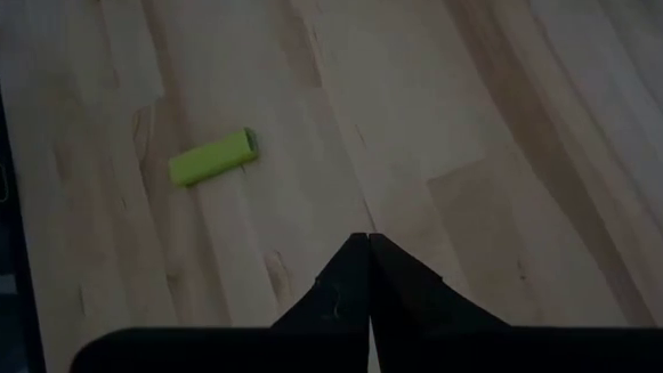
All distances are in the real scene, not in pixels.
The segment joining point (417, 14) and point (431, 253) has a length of 18.3 centimeters.
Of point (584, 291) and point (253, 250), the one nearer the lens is point (584, 291).
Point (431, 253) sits 26.1 centimeters from the camera.
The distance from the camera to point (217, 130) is 32.2 centimeters.
